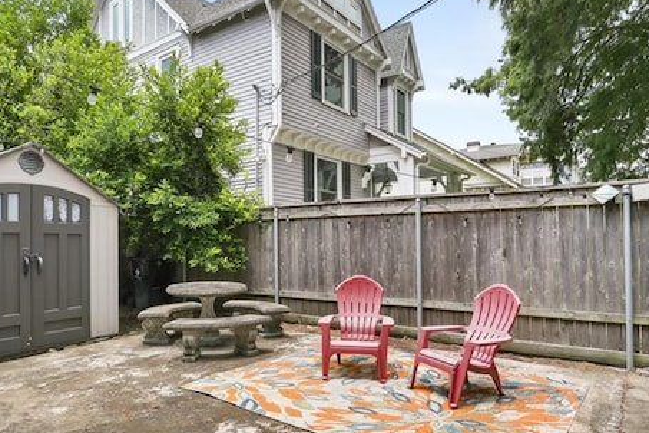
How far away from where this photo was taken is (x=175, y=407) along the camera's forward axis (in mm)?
3474

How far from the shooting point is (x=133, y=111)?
7.70 meters

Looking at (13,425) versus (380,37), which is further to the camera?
(380,37)

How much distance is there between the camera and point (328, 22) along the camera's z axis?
1073 centimetres

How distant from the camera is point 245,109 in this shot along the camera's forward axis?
1008cm

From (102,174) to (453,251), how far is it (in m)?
5.47

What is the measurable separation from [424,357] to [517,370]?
1378mm

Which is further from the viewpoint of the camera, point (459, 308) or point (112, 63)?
point (112, 63)

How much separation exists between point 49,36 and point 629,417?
14304 millimetres

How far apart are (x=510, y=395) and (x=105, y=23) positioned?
13.5m

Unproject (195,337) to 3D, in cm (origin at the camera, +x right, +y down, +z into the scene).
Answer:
(-141, 133, 485)

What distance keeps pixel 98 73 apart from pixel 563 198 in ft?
33.0

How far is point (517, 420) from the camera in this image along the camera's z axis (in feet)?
10.6

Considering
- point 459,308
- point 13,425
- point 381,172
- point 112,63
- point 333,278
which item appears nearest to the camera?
point 13,425

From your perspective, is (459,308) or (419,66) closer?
(459,308)

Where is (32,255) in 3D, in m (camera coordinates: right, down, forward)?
(-3.45, 0.47, 5.23)

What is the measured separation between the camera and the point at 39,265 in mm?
5291

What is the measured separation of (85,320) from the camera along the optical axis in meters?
5.81

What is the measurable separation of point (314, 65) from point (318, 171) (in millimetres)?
2396

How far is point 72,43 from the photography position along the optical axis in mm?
10740

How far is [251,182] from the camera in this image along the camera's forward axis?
9.91 metres

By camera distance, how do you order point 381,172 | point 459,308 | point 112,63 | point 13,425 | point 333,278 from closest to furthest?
1. point 13,425
2. point 459,308
3. point 333,278
4. point 112,63
5. point 381,172

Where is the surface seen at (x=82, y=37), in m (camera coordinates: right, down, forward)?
(-6.01, -4.40, 11.37)
